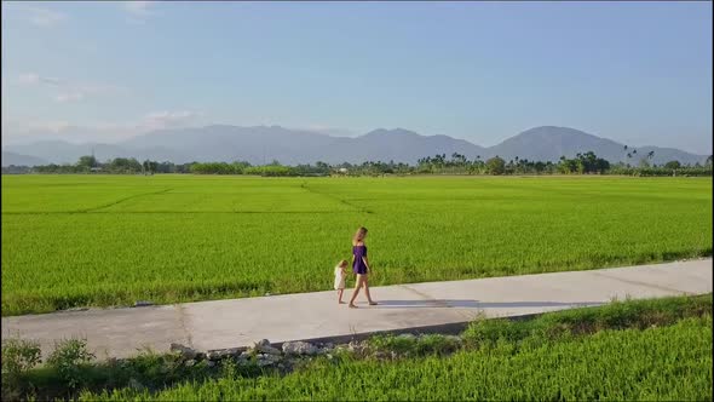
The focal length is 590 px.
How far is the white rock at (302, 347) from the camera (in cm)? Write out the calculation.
Edge pixels: (281, 348), (318, 348)
Actual size ≈ 36.0 cm
Size in the image = 318 - 281 = 37 px
Distance = focal length · actual size / size in the image = 590 · 36.0 / 37 = 574.1 cm
